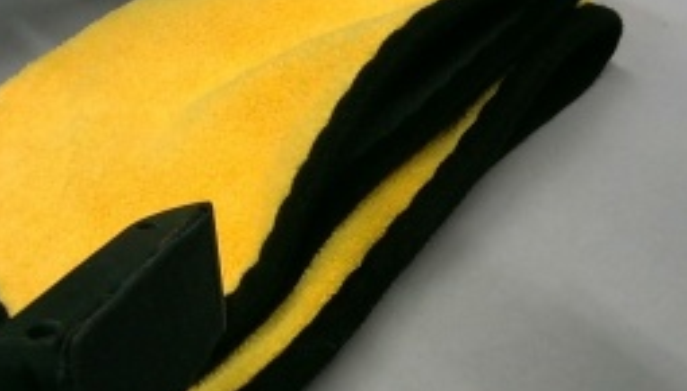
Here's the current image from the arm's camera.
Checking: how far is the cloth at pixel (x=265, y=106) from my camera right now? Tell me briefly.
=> Around 0.170 m.
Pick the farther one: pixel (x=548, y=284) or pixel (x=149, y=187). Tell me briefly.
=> That would be pixel (x=149, y=187).
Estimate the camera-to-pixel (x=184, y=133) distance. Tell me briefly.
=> 0.175 m from the camera.
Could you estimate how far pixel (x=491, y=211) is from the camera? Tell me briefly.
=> 0.156 m from the camera.
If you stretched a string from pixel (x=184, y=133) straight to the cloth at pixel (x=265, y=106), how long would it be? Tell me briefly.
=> Estimated: 0.025 m.
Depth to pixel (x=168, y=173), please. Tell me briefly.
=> Somewhere near 0.170 m.
